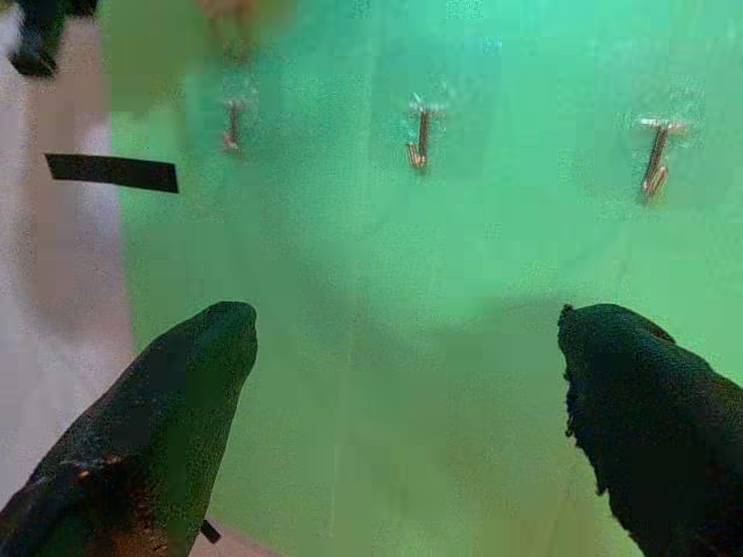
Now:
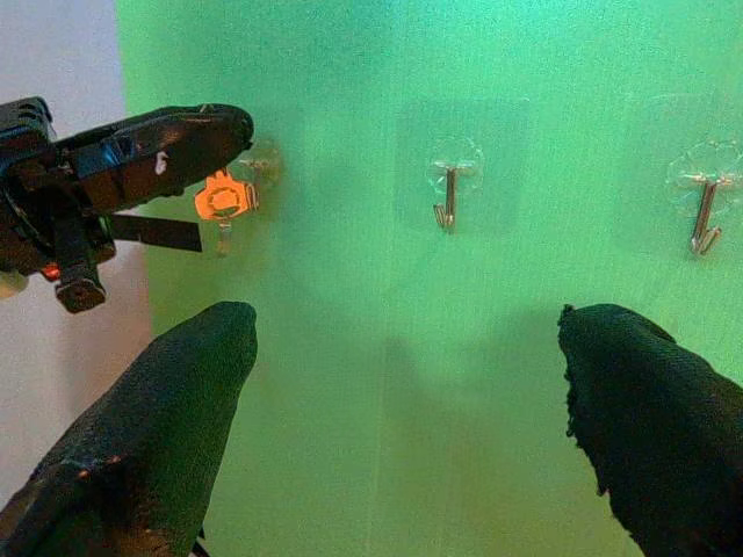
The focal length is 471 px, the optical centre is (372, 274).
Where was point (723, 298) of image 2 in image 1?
[668, 239]
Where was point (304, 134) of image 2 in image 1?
[283, 73]
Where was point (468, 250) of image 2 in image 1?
[438, 191]
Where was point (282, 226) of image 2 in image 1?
[258, 167]
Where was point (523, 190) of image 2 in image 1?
[491, 133]
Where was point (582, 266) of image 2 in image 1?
[543, 208]
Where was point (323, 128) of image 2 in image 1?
[302, 67]
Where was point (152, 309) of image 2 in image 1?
[125, 251]
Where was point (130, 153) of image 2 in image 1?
moved
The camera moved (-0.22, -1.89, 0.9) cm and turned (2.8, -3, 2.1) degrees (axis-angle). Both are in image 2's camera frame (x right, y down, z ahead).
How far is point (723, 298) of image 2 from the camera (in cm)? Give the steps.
Match in image 1: (668, 239)
Lens distortion: small
Corrected for the turn = (668, 239) rotated by (-2.8, 3, -2.1) degrees = (701, 250)
Disparity in y = 250 - 298 = -48 px
Pixels from centre = 250 - 274 = -24 px
Depth = (focal length · move down - pixels from centre · move ahead) / disparity = (471 · (-1.89) - (-24) · 0.9) / (-48) = (-890.19 - (-21.6)) / (-48) = -868.59 / (-48) = 18.1 cm
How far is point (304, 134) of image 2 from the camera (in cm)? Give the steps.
Match in image 1: (283, 73)
Lens distortion: small
Corrected for the turn = (283, 73) rotated by (-2.8, 3, -2.1) degrees = (303, 104)
Disparity in y = 104 - 134 = -30 px
Pixels from centre = 104 - 274 = -170 px
Depth = (focal length · move down - pixels from centre · move ahead) / disparity = (471 · (-1.89) - (-170) · 0.9) / (-30) = (-890.19 - (-153)) / (-30) = -737.19 / (-30) = 24.6 cm
